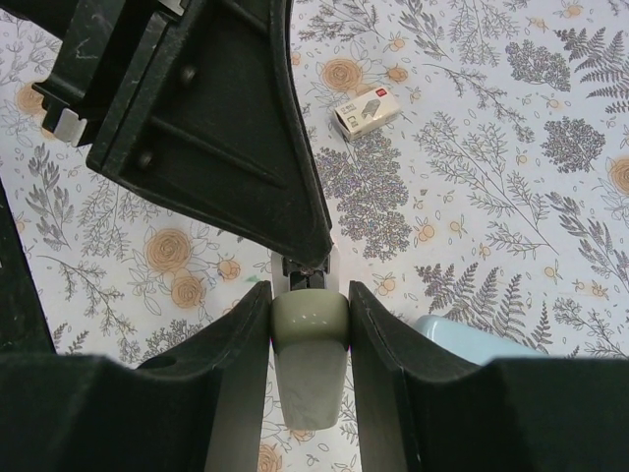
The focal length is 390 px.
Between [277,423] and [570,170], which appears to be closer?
[277,423]

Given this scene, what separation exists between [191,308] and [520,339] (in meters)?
0.273

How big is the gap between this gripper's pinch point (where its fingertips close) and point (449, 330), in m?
0.159

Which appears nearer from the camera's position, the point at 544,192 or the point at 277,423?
the point at 277,423

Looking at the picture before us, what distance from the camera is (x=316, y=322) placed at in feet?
0.411

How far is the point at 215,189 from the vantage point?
133 mm

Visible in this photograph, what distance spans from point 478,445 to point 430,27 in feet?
1.463

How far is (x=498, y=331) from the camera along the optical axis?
1.034 feet

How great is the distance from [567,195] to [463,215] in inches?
3.93

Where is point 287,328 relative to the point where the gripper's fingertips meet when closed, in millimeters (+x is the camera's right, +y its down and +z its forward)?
(-8, 10, -23)

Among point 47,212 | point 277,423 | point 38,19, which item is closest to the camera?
point 38,19

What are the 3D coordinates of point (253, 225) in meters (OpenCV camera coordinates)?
(-0.022, -0.005, 0.139)

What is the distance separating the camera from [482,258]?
332 millimetres

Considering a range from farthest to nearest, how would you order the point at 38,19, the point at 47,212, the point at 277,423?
the point at 47,212 > the point at 277,423 > the point at 38,19

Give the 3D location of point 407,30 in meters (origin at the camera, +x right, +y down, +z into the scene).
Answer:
(0.096, -0.217, 0.398)

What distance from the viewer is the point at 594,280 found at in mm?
327

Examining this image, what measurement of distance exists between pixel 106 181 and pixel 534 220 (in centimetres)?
38.9

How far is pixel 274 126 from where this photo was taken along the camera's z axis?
0.126 meters

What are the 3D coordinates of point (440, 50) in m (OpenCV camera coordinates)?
(0.129, -0.194, 0.391)

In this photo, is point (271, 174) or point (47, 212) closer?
point (271, 174)

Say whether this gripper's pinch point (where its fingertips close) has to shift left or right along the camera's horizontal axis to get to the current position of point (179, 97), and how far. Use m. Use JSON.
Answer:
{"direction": "left", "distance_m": 0.041}

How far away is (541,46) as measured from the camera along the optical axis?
39.3 centimetres

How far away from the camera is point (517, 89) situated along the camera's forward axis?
1.241 feet

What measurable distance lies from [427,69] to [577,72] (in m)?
0.152

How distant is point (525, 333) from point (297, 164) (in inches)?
10.85

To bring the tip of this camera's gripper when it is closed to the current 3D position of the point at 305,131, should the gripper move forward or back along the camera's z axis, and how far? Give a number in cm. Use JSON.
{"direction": "back", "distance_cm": 2.1}

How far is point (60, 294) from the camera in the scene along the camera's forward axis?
32.4cm
